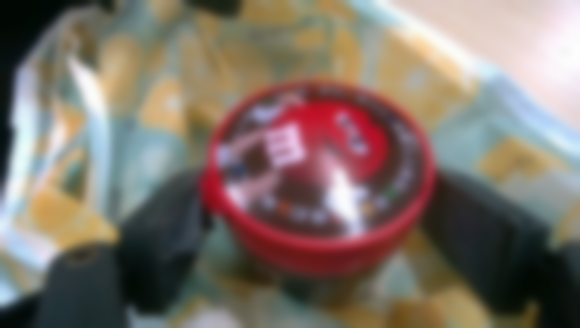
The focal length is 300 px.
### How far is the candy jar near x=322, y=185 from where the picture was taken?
The camera sees the candy jar near x=322, y=185 at a depth of 75mm.

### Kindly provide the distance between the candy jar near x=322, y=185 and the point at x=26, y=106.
From the candy jar near x=322, y=185 to the point at x=26, y=106 it is 149mm.

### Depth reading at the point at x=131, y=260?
The distance from the camera to the point at x=131, y=260 is 61mm.

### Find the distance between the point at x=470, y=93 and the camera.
The distance between the camera and the point at x=470, y=93 comes out to 114mm.

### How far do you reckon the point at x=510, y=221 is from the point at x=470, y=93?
In the real scene, the point at x=510, y=221 and the point at x=470, y=93 are separated by 68mm, point to point.

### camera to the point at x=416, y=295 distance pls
The estimated depth of the point at x=416, y=295 from the camera is 124mm.

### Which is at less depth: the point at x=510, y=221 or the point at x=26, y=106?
Comparing the point at x=510, y=221 and the point at x=26, y=106, the smaller distance from the camera belongs to the point at x=510, y=221.

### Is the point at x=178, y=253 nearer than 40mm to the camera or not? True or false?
False

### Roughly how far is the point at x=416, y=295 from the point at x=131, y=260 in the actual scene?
Measured point to point, the point at x=416, y=295 and the point at x=131, y=260 are 112mm apart.

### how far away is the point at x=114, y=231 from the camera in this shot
From the lens, the point at x=114, y=231 is about 77mm away.

